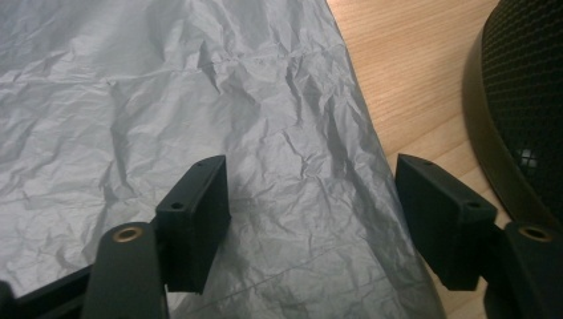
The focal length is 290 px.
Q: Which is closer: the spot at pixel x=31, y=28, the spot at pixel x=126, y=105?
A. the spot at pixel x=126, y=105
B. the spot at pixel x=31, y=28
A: A. the spot at pixel x=126, y=105
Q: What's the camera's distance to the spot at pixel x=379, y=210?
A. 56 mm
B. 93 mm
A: B. 93 mm
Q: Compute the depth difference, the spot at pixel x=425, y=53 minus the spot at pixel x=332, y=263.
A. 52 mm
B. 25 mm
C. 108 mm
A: A. 52 mm
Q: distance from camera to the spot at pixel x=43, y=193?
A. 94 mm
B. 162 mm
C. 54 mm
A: A. 94 mm
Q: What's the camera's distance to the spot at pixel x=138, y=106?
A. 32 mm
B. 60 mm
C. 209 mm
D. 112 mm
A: D. 112 mm
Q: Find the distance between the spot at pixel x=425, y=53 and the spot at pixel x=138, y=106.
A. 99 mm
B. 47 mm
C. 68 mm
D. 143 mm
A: D. 143 mm
